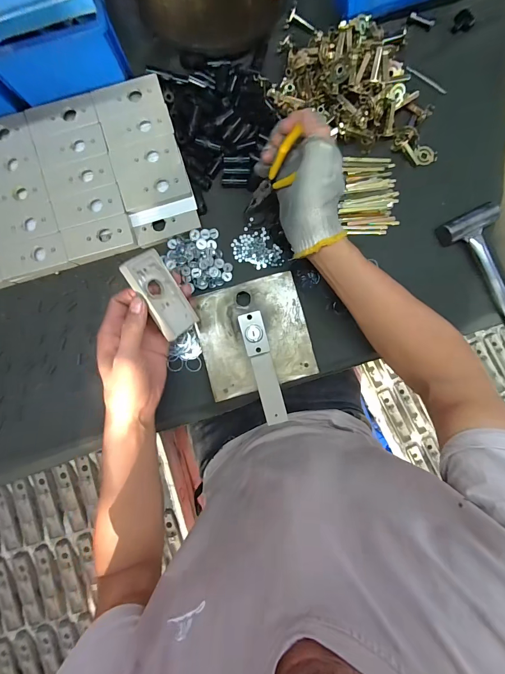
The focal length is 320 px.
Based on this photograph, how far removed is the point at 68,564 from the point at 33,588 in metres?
0.103

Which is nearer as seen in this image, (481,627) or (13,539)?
(481,627)

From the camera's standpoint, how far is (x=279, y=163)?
0.380m

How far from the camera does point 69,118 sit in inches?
17.11

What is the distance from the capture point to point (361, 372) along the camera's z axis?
34.17 inches

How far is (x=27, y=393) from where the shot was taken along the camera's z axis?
18.03 inches

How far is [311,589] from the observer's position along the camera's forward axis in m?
0.235

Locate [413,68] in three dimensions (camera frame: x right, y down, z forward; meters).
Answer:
(0.235, -0.392, 0.462)

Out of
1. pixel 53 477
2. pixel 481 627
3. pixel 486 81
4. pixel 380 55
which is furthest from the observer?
pixel 53 477

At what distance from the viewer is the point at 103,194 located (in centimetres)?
43.5

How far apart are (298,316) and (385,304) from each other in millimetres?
119

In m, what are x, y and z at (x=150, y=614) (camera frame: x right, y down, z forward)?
(-0.101, 0.275, 0.313)

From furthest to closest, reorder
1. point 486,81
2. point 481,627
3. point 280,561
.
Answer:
point 486,81
point 280,561
point 481,627

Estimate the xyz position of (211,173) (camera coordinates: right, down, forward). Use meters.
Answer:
(-0.059, -0.233, 0.452)

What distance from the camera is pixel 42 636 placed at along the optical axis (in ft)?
2.263

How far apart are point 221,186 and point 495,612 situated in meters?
0.501

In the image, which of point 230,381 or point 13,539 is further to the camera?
point 13,539

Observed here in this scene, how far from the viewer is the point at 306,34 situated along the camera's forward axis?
0.437 meters

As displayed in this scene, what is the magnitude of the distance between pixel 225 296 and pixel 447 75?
45.4 cm

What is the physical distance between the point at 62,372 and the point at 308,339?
0.360m

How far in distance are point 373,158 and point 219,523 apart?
55.2 cm

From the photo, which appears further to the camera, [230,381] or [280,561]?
[230,381]

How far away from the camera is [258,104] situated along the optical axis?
43.8cm
